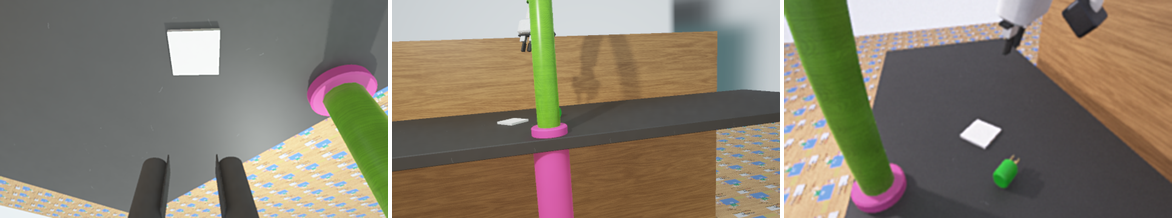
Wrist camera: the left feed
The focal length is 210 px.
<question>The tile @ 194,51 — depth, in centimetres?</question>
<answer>Approximately 29.8 cm.</answer>
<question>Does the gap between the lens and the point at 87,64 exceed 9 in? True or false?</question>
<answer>True.</answer>
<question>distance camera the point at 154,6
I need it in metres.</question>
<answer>Approximately 0.265 m.</answer>
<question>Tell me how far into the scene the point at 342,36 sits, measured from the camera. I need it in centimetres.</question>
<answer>Approximately 28.0 cm.</answer>
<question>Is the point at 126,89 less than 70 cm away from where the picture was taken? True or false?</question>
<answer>True.</answer>
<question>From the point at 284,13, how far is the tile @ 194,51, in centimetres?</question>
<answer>Approximately 12.1 cm.</answer>
